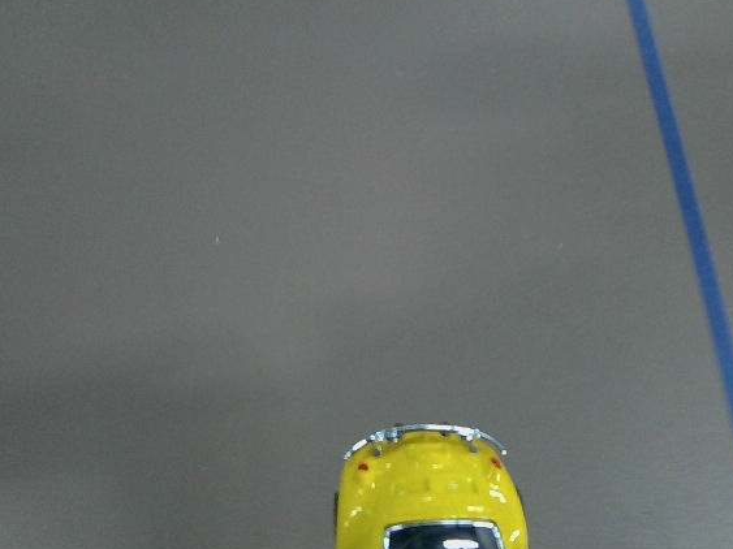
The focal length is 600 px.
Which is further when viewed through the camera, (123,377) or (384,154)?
(384,154)

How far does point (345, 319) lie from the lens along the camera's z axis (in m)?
0.35

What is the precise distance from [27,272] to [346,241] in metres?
0.18

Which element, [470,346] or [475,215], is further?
[475,215]

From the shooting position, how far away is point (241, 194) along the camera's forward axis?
1.191 feet

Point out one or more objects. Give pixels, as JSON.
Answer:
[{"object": "car", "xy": [434, 515]}]

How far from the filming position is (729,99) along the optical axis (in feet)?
1.30

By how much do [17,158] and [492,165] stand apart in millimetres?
286

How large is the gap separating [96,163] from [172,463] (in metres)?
0.18

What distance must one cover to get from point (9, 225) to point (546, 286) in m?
0.31

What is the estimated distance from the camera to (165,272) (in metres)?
0.35

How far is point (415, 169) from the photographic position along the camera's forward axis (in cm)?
37.4

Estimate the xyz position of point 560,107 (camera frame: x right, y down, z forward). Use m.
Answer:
(0.127, -0.110, 0.391)

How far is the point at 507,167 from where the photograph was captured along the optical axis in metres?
0.38

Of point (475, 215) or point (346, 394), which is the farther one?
point (475, 215)

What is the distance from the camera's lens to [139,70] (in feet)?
1.23

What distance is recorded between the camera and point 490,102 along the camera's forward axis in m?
0.39

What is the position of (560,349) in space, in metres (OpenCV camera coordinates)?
(0.111, 0.043, 0.342)
